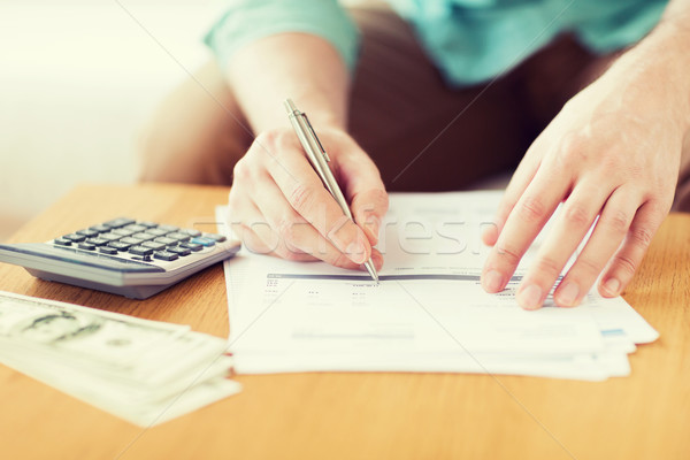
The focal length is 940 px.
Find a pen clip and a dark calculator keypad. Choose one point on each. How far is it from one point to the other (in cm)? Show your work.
Pen clip: pixel (315, 137), depth ≈ 59.8 cm
Dark calculator keypad: pixel (139, 240), depth ≈ 59.4 cm
Difference across the image ≈ 12.9 cm
Depth difference = 59.8 - 59.4 = 0.4 cm
Straight-line distance = √(difference across the image² + depth difference²) = √(12.9² + 0.4²) = 12.9 cm
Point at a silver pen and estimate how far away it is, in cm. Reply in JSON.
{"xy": [320, 163], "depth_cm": 59.2}
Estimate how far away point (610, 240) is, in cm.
57.4
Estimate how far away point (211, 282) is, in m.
0.59
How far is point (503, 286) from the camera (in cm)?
57.2
